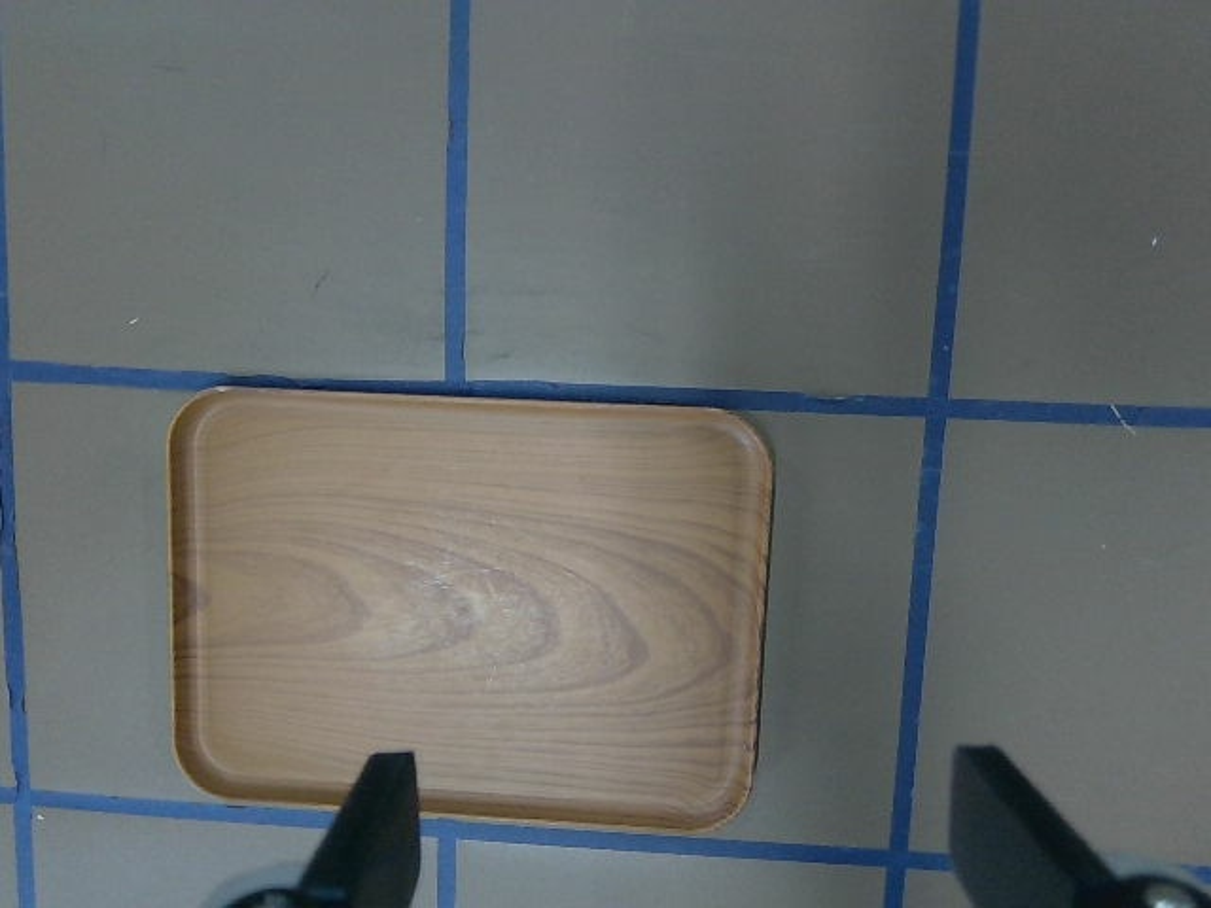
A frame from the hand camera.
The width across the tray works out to 31 cm.
